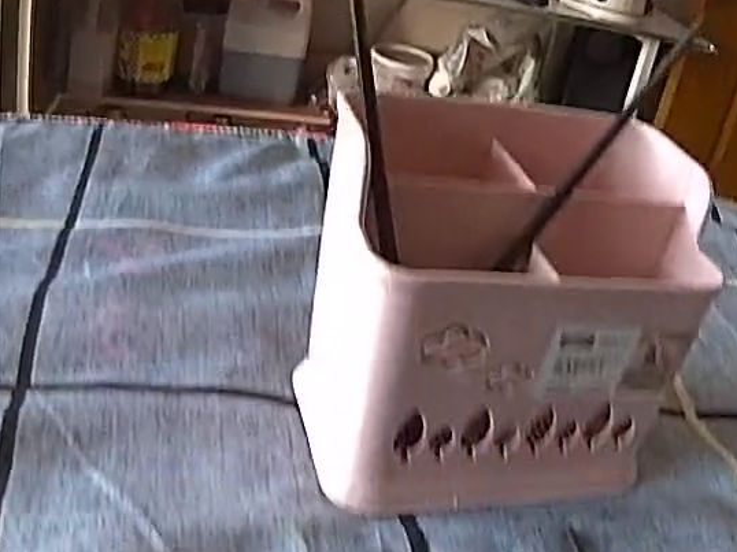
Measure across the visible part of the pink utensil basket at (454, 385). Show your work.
True size: about 17.4 cm
Edge pixels: (493, 506), (527, 106)
Size in pixels = sqrt((527 - 493)^2 + (506 - 106)^2) = 401 px
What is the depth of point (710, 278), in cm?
33.4
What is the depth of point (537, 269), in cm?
32.3
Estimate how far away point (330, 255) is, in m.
0.339
